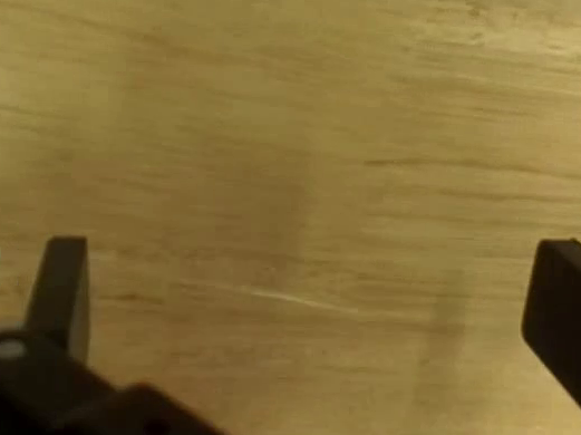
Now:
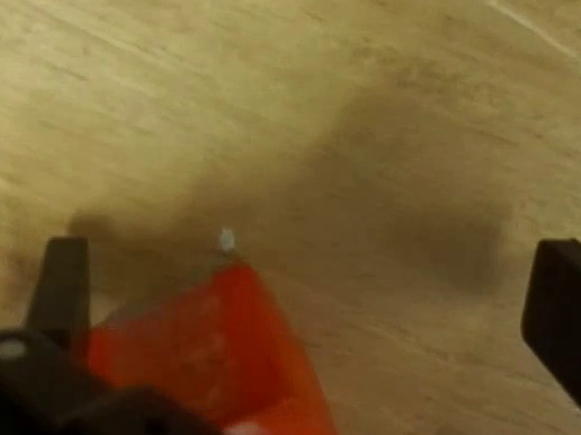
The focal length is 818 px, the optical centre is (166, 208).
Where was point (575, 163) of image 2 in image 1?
[362, 374]
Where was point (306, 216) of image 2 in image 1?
out of view
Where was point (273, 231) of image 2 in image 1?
out of view
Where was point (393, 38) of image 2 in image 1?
[195, 338]
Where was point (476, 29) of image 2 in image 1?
[253, 313]
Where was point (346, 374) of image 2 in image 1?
out of view
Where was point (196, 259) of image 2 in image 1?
out of view
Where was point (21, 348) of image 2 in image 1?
on the gripper
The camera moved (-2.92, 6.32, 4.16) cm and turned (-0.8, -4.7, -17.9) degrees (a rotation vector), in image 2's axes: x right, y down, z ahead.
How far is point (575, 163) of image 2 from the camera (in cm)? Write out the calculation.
Match in image 1: (362, 374)
Lens distortion: small
Without the rotation = (362, 374) rotated by (0.8, 4.7, 17.9) degrees = (372, 429)
Disparity in y = 429 - 163 = 266 px
Pixels from centre = 429 - 208 = 221 px
Depth = (focal length * move down - pixels from centre * move ahead) / disparity = (818 * 6.32 - 221 * 4.16) / 266 = (5169.76 - 919.36) / 266 = 4250.4 / 266 = 16.0 cm
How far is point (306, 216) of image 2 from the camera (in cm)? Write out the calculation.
Match in image 1: out of view, so can't triangulate
Depth by eye: about 16.6 cm
